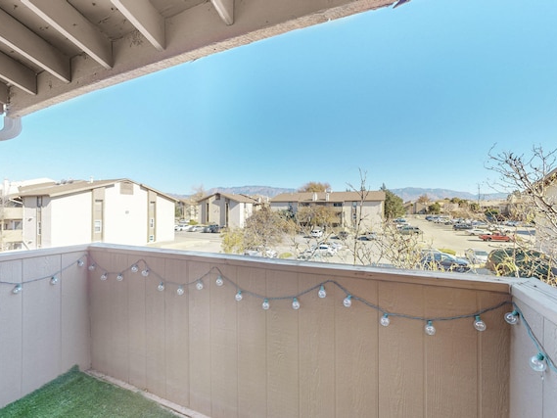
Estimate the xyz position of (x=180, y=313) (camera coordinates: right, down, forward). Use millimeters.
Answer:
(-520, 561, 1409)

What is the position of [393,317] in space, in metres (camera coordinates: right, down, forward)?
(0.42, 0.40, 0.93)

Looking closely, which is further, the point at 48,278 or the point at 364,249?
the point at 364,249

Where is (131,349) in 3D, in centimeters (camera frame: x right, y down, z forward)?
(-87, 84, 158)

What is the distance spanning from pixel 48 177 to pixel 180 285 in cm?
1056

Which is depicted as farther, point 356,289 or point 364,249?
point 364,249

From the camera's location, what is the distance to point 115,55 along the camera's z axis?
1.15 metres

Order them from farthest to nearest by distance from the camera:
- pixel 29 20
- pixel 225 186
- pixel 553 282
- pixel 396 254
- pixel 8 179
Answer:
pixel 225 186 > pixel 8 179 > pixel 396 254 > pixel 553 282 > pixel 29 20

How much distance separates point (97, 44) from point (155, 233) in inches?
269

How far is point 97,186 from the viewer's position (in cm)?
793

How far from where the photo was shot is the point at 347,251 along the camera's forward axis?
4078mm

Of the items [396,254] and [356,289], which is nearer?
[356,289]

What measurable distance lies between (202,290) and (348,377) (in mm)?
789

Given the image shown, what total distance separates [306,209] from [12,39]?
594 cm

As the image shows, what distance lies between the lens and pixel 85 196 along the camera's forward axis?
802 cm

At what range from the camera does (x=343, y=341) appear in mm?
1025

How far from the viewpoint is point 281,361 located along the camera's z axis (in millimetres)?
1140

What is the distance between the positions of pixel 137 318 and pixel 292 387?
3.26 feet

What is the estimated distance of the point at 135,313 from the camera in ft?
5.12

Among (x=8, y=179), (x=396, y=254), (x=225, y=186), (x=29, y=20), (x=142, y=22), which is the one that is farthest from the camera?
(x=225, y=186)

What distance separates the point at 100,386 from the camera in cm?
156

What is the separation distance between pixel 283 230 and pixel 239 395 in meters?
4.35

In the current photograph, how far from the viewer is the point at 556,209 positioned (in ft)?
6.17
